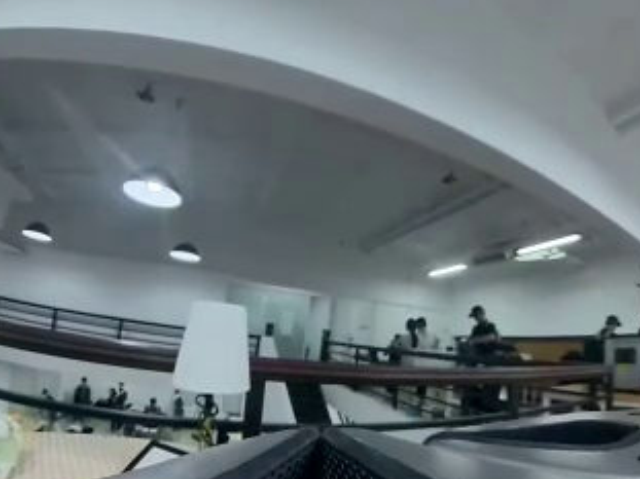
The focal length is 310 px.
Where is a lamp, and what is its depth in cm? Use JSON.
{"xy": [215, 344], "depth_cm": 56.0}
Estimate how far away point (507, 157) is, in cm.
147.7
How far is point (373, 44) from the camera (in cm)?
132.2
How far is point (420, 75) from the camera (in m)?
1.380
